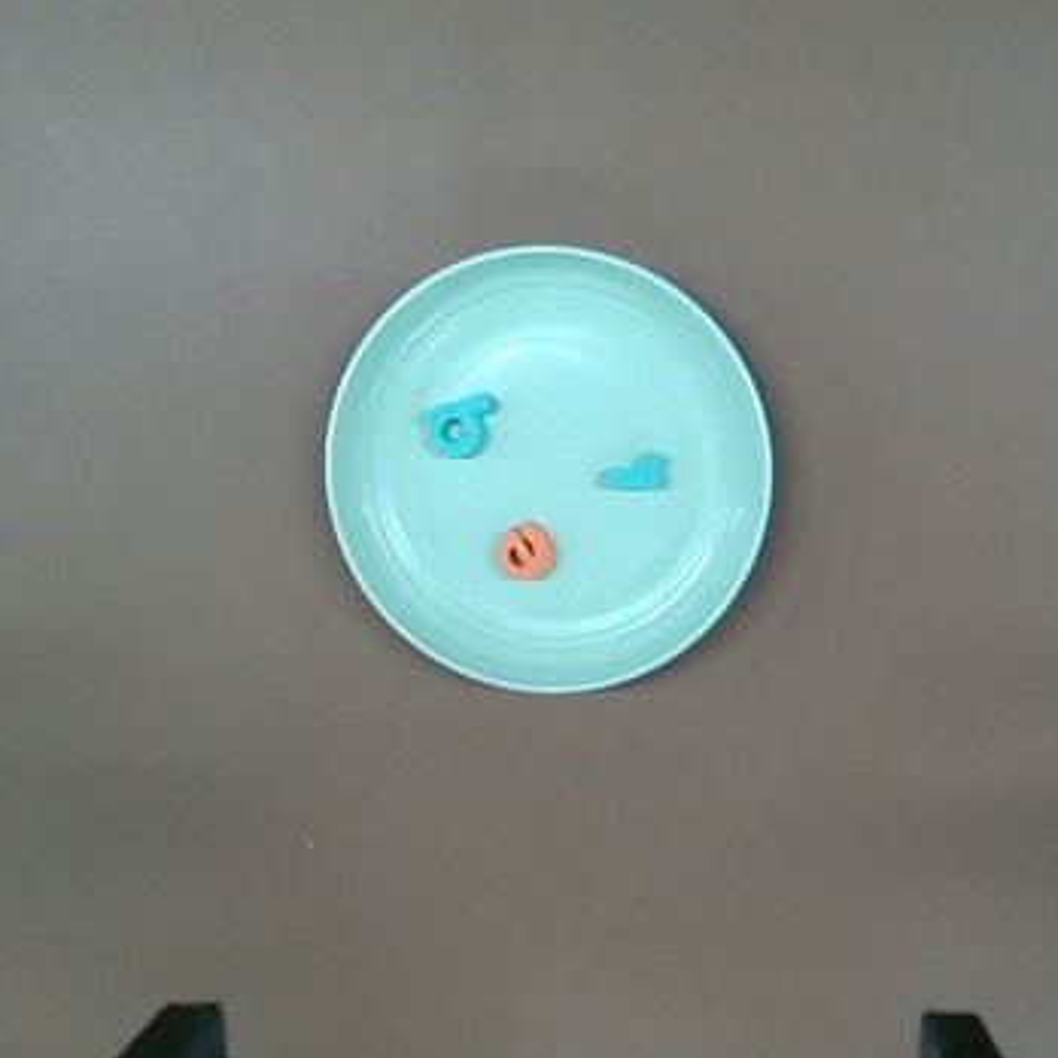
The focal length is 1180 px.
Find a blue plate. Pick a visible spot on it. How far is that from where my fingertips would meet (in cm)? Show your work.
Where the fingertips would meet: pixel (583, 1038), depth ≈ 16.4 cm
Blue plate: pixel (615, 439), depth ≈ 53.8 cm
Forward = object depth - fingertip depth = 53.8 - 16.4 = 37.4 cm
Right of the fingertips ≈ -1.0 cm
Down from the fingertips ≈ -13.8 cm
Straight-line distance = √(forward² + right² + down²) = √(37.4² + (-1.0)² + (-13.8)²) = 39.9 cm
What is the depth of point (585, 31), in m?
0.509
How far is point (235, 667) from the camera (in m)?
0.573
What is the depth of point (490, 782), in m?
0.579
